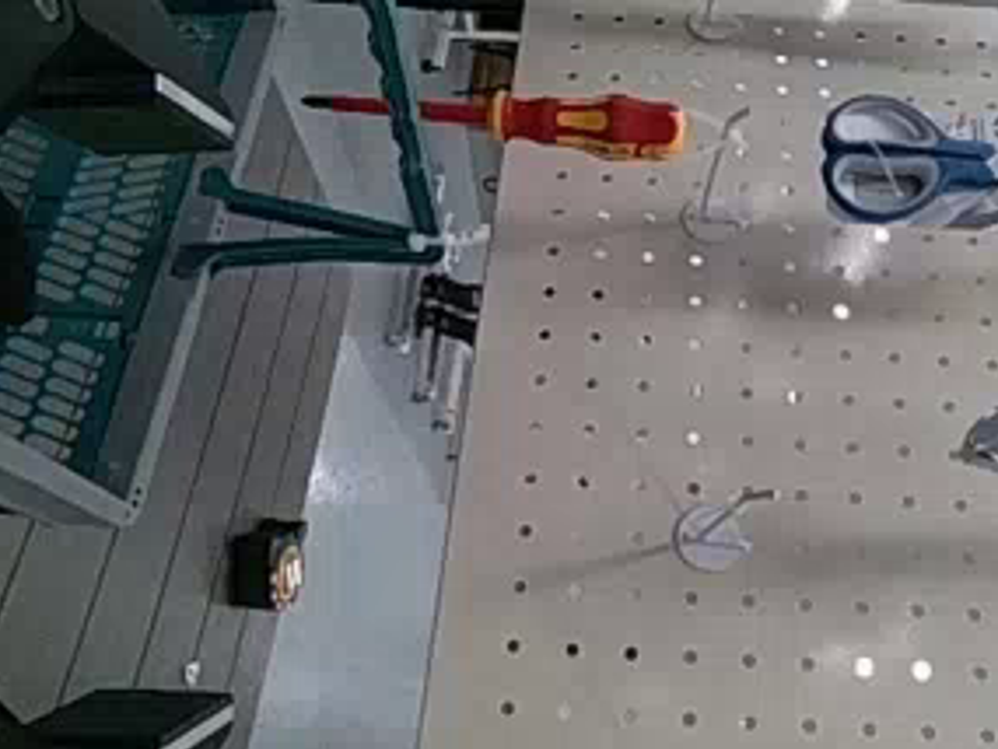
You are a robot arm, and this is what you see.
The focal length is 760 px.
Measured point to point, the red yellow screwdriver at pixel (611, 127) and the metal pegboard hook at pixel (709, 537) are 215 mm apart.
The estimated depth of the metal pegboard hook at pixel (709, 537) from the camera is 392 mm.
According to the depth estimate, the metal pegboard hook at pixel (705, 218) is 469 mm from the camera.
